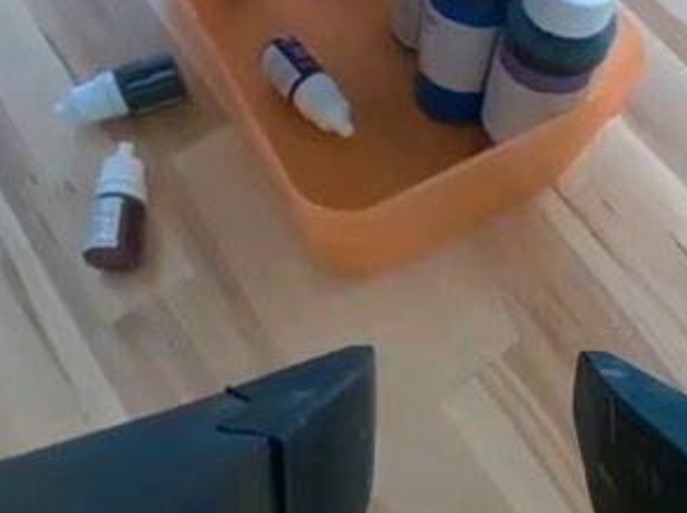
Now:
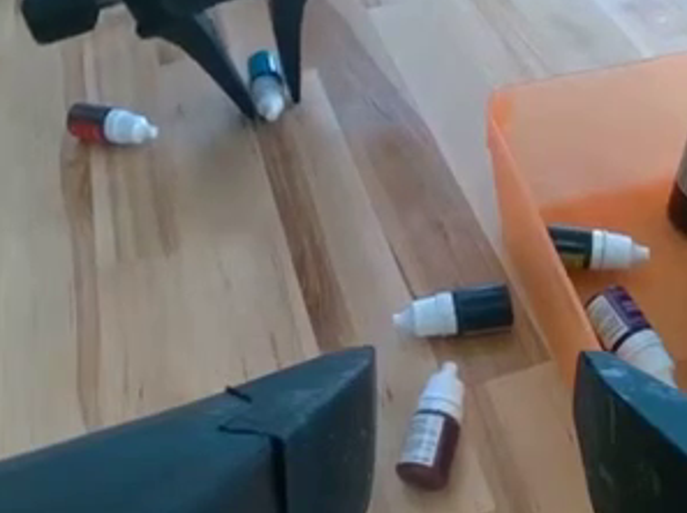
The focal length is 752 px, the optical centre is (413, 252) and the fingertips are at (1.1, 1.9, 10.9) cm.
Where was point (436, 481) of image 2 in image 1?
[128, 261]
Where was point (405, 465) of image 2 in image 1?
[92, 251]
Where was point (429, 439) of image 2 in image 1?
[109, 221]
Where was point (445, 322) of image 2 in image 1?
[112, 104]
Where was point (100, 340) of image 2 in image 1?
out of view
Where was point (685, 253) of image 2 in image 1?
out of view
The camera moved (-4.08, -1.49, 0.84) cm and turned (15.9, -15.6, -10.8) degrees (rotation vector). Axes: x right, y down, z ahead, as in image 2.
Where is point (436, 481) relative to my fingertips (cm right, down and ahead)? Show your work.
In image 1: (128, 261)
Lens distortion: small
With the camera's turn undone = (128, 261) rotated by (-15.9, 15.6, 10.8) degrees = (323, 434)
Shift in x = 323 − 436 = -113 px
Pixels from centre = 323 − 413 = -90 px
Depth = (focal length × move right − pixels from centre × move ahead) / shift = (752 × (-4.08) − (-90) × 0.84) / (-113) = (-3068.16 − (-75.6)) / (-113) = -2992.56 / (-113) = 26.5 cm
Right of the camera = (x − centre x) × depth / focal length = (436 − 413) × 26.5 / 752 = 0.8 cm
Down from the camera = (y − centre y) × depth / focal length = (481 − 252) × 26.5 / 752 = 8.1 cm
Offset = (right, down, depth) − fingertips = (0.8, 8.1, 26.5) − (1.1, 1.9, 10.9) = (-0.3, 6.2, 15.6) cm
Between the fingers? no
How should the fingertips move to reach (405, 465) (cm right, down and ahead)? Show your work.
In image 1: (92, 251)
Lens distortion: small
With the camera's turn undone = (92, 251) rotated by (-15.9, 15.6, 10.8) degrees = (294, 417)
Shift in x = 294 − 405 = -111 px
Pixels from centre = 294 − 413 = -119 px
Depth = (focal length × move right − pixels from centre × move ahead) / shift = (752 × (-4.08) − (-119) × 0.84) / (-111) = (-3068.16 − (-99.96)) / (-111) = -2968.2 / (-111) = 26.7 cm
Right of the camera = (x − centre x) × depth / focal length = (405 − 413) × 26.7 / 752 = -0.3 cm
Down from the camera = (y − centre y) × depth / focal length = (465 − 252) × 26.7 / 752 = 7.6 cm
Offset = (right, down, depth) − fingertips = (-0.3, 7.6, 26.7) − (1.1, 1.9, 10.9) = (-1.4, 5.7, 15.8) cm
Between the fingers? no
